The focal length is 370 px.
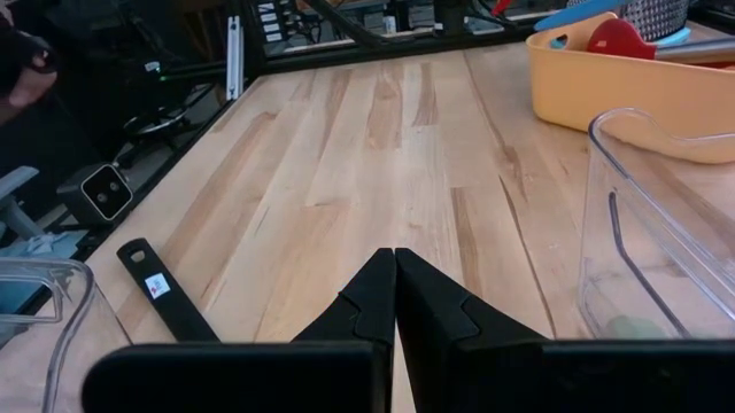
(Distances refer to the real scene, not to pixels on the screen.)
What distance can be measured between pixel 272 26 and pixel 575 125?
1.820 ft

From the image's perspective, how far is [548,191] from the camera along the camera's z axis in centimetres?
30.4

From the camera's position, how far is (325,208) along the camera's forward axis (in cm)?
33.2

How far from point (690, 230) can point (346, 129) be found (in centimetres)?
33.6

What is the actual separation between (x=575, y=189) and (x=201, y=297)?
0.299 metres

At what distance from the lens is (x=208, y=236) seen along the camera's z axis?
0.325 meters

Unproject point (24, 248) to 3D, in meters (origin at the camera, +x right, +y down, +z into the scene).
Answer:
(-0.537, 0.071, 0.586)

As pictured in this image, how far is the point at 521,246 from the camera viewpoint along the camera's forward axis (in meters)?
0.261

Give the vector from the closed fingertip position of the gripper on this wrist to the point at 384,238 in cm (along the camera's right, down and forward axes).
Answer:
(0.4, 0.8, 18.1)

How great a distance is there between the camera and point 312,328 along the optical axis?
0.211 feet

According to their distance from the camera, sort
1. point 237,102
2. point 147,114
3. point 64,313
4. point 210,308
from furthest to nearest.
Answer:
point 147,114
point 237,102
point 210,308
point 64,313

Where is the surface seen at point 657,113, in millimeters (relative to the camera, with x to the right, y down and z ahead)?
(238, -74, 302)

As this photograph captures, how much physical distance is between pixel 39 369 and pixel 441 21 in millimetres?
670

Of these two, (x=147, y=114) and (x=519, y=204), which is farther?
(x=147, y=114)

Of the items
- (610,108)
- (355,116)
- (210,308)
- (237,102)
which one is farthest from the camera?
(237,102)

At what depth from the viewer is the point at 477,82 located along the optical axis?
0.512 meters

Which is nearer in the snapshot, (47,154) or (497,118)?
(497,118)

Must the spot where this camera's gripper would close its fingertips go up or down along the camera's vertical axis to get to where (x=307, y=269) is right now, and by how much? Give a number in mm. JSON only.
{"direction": "down", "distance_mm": 29}

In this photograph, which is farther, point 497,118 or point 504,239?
point 497,118

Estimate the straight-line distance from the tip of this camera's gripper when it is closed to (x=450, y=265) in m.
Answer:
0.157

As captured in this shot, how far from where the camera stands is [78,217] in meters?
0.339

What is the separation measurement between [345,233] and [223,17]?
0.562 meters

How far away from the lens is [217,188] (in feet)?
1.276

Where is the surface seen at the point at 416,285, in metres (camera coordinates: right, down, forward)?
(0.011, 0.017, 0.080)

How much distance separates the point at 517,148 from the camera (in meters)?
0.362

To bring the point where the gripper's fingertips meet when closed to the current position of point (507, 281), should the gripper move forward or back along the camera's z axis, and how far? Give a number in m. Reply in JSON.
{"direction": "forward", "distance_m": 0.129}

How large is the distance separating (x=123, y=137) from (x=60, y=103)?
0.468 m
